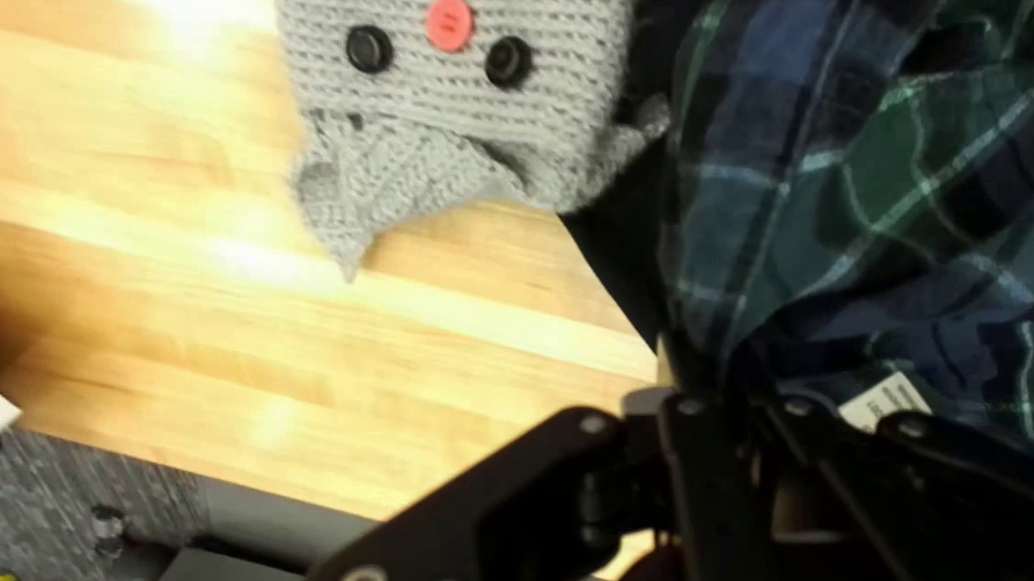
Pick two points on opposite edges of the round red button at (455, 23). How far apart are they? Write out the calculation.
Actual span ≈ 1.8 cm
Opposite edges: (426, 23), (472, 23)
Span in pixels = 472 - 426 = 46 px
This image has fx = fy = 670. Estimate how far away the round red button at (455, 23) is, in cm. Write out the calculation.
Depth = focal length * actual span / span in pixels = 670 * 1.8 / 46 = 26.2 cm
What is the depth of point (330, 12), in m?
0.257
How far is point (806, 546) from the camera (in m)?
0.093
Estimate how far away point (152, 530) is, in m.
2.397
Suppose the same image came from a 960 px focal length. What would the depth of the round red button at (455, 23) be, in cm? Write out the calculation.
Depth = focal length * actual span / span in pixels = 960 * 1.8 / 46 = 37.6 cm
